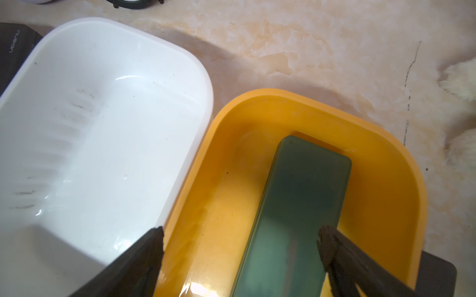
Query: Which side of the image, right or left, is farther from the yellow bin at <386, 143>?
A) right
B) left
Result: B)
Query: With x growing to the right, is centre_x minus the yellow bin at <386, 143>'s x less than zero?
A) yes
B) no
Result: A)
